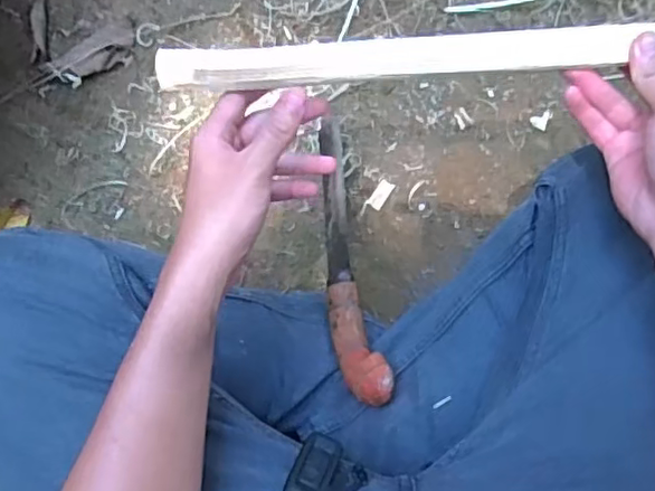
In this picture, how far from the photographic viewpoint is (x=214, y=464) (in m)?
0.46

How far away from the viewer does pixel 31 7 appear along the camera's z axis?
78.2 cm

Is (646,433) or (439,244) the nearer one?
(646,433)

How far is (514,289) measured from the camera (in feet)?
1.77

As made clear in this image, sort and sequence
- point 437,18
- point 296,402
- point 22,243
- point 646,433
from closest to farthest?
point 646,433
point 22,243
point 296,402
point 437,18

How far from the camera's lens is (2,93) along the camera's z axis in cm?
75.9

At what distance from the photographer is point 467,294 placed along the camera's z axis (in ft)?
1.85

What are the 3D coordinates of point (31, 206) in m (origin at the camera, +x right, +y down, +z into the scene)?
(-0.320, -0.042, 0.746)

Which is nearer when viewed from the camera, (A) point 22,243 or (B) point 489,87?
(A) point 22,243

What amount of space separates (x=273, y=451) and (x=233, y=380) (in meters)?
0.09

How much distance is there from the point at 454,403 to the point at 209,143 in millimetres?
285

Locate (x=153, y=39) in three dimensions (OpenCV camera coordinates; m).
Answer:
(-0.197, -0.234, 0.785)

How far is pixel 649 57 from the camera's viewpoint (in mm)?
434

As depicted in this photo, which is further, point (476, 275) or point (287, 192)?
point (476, 275)

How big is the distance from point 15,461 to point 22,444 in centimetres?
1.4

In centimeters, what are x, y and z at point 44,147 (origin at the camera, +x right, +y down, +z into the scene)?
(-31.2, -10.8, 76.0)

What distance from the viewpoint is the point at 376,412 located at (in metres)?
0.57

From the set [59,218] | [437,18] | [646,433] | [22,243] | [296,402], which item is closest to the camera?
[646,433]

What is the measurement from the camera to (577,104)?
0.47m

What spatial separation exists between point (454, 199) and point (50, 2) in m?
0.51

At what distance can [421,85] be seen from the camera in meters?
0.81

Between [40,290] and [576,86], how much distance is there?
0.40 metres

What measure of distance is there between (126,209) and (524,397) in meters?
0.47
